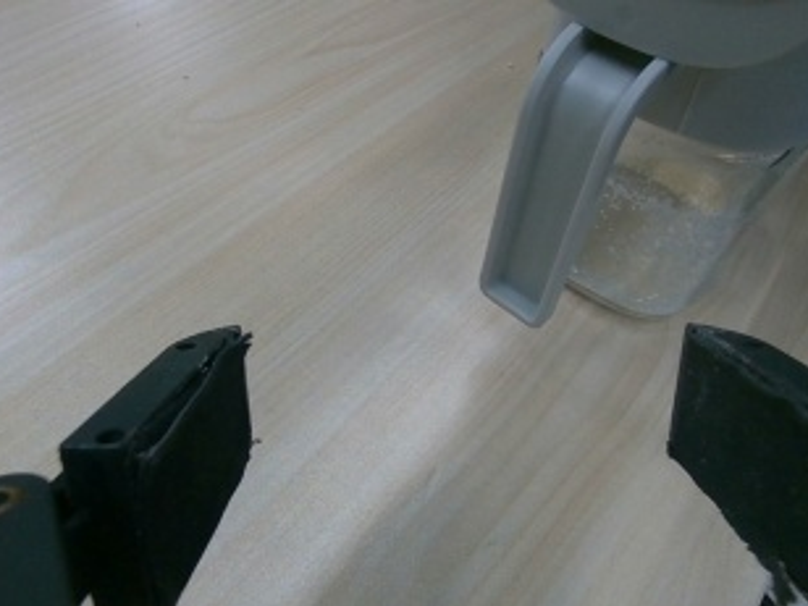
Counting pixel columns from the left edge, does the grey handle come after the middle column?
yes

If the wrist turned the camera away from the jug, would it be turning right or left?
left

